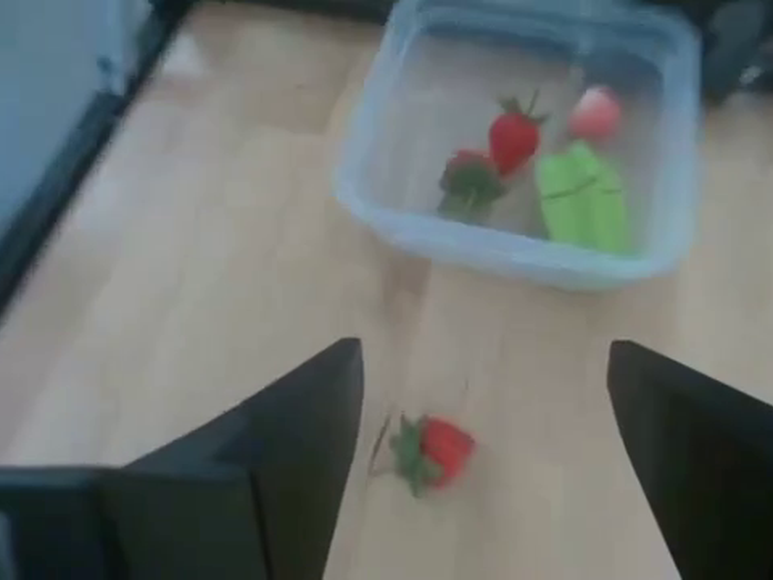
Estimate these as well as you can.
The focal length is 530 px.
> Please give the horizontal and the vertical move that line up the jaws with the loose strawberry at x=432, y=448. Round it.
0 inches to the left, 4 inches down
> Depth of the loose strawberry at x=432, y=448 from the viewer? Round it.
10 inches
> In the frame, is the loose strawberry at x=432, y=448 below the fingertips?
yes
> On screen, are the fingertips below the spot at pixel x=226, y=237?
yes
